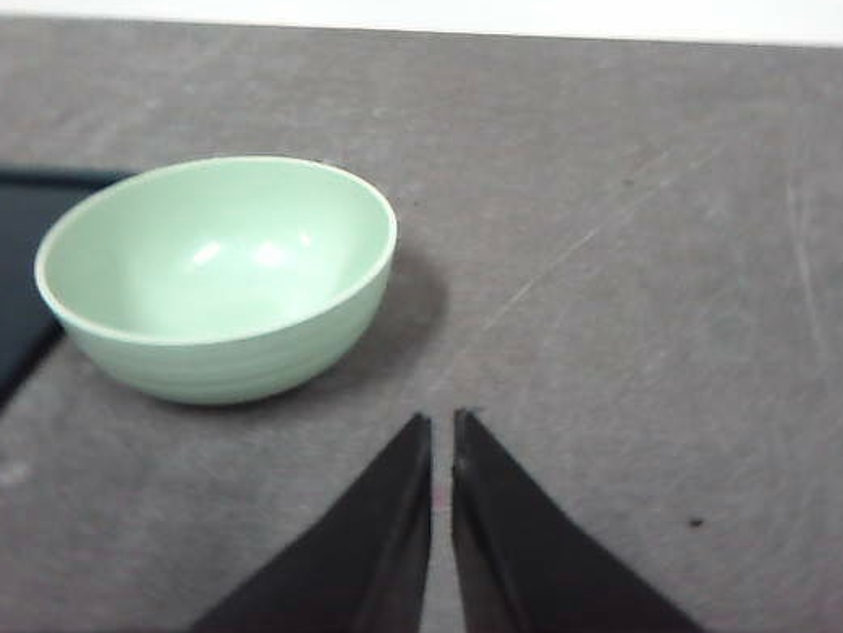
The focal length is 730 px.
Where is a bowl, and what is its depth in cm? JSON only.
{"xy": [219, 276], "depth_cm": 35.9}
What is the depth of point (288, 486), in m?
0.259
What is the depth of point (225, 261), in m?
0.360
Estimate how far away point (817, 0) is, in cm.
64.8
